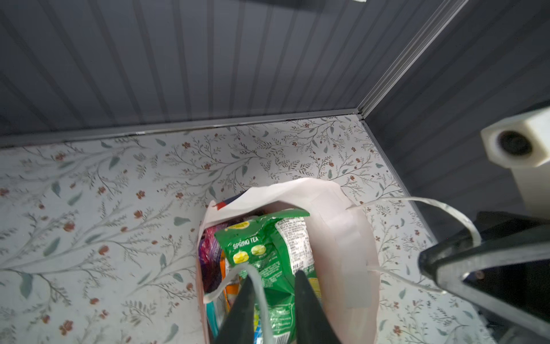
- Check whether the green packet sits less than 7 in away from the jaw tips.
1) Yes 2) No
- 1)
